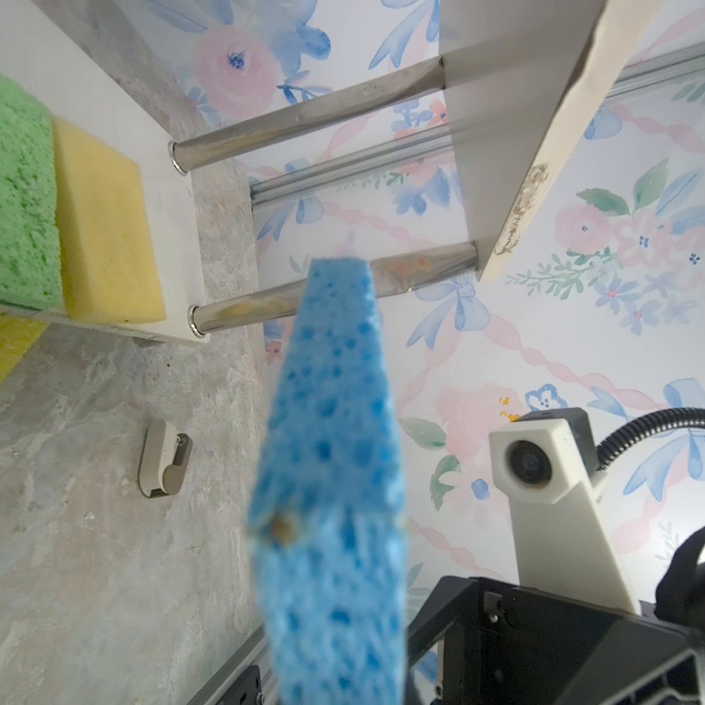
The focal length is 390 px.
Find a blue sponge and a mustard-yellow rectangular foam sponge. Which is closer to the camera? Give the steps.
Blue sponge: at (326, 583), depth ~ 5.2 cm
Mustard-yellow rectangular foam sponge: at (110, 280), depth ~ 25.8 cm
Compare the depths: 5.2 < 25.8
Closer to the camera: blue sponge
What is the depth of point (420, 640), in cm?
16.0
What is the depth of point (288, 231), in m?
0.823
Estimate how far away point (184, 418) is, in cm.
45.0
